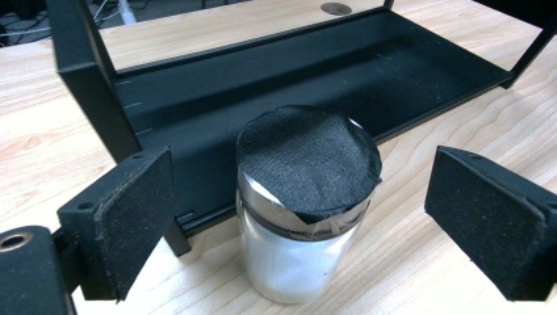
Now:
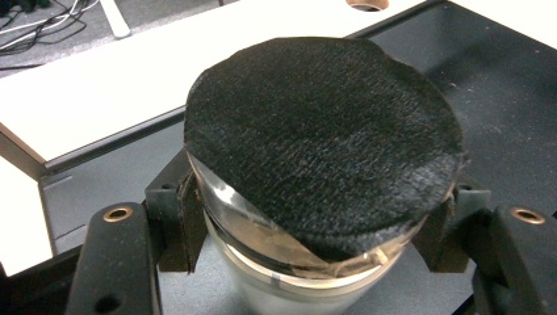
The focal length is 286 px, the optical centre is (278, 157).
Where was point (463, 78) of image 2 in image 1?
[386, 52]
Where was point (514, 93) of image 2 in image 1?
[416, 62]
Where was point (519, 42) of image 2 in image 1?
[429, 37]
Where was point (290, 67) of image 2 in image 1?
moved
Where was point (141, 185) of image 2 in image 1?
hidden
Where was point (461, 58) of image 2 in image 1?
[389, 42]
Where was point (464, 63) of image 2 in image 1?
[389, 45]
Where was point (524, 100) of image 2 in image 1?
[421, 65]
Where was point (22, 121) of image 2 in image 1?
hidden
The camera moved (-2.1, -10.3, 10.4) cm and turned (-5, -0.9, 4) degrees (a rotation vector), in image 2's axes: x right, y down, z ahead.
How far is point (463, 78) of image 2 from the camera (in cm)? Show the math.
Same point in image 1: (386, 52)
Lens distortion: small
With the camera's turn undone = (386, 52) rotated by (5, 0.9, -4) degrees = (387, 14)
Parallax in x = 387 − 463 = -76 px
Pixels from centre = 387 − 278 = 109 px
Depth = (focal length × move right − pixels from centre × move ahead) / parallax = (286 × (-2.1) − 109 × 10.4) / (-76) = (-600.6 − 1133.6) / (-76) = -1734.2 / (-76) = 22.8 cm
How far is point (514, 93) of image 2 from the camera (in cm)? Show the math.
Same point in image 1: (416, 62)
Lens distortion: small
With the camera's turn undone = (416, 62) rotated by (5, 0.9, -4) degrees = (418, 22)
Parallax in x = 418 − 514 = -96 px
Pixels from centre = 418 − 278 = 140 px
Depth = (focal length × move right − pixels from centre × move ahead) / parallax = (286 × (-2.1) − 140 × 10.4) / (-96) = (-600.6 − 1456) / (-96) = -2056.6 / (-96) = 21.4 cm
